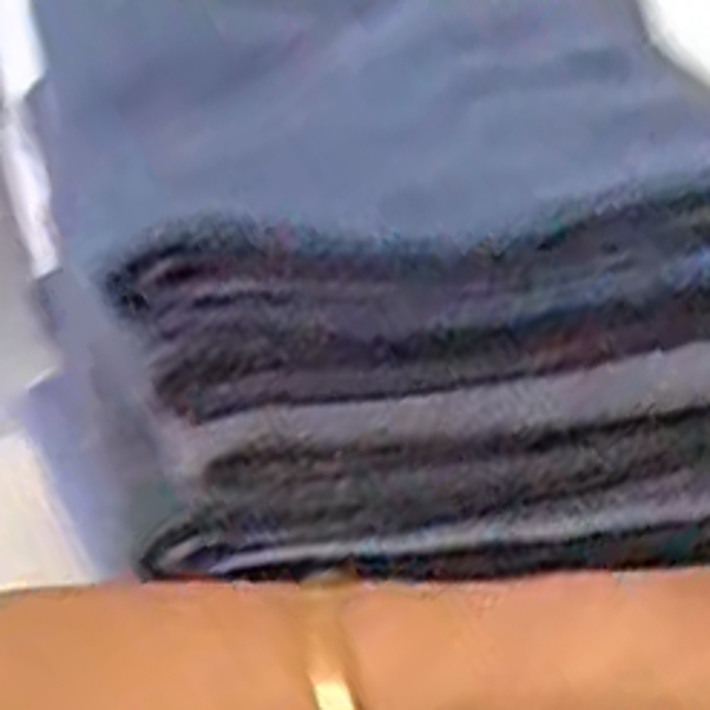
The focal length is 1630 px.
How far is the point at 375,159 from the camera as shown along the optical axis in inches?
16.43

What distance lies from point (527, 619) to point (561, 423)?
139 mm

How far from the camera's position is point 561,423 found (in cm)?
40.6

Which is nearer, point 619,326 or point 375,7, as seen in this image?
point 619,326

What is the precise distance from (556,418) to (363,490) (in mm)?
53

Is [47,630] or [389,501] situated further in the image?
[389,501]

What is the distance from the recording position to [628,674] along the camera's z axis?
26.2 cm

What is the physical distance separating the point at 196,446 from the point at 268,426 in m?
0.02

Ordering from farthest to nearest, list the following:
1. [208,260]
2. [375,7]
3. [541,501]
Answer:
[375,7] → [541,501] → [208,260]

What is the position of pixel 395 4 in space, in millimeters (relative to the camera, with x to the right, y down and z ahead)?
(12, -102, 487)

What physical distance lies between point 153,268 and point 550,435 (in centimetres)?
10.9

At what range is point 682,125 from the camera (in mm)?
430

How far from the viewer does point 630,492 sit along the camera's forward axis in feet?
1.37

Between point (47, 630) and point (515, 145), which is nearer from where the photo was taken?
point (47, 630)

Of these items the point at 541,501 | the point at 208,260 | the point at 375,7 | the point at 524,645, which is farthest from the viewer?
the point at 375,7

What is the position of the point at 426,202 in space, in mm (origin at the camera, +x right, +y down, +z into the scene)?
(18, -37, 399)

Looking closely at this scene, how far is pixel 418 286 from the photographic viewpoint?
0.39 metres

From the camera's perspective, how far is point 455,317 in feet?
1.28

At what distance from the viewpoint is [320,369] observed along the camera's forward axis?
38.2 centimetres

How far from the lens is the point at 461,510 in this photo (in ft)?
1.33

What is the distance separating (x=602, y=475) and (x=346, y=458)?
70mm

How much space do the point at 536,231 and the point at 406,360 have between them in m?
0.04

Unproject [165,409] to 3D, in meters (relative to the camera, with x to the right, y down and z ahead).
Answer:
(-0.043, 0.013, 0.378)
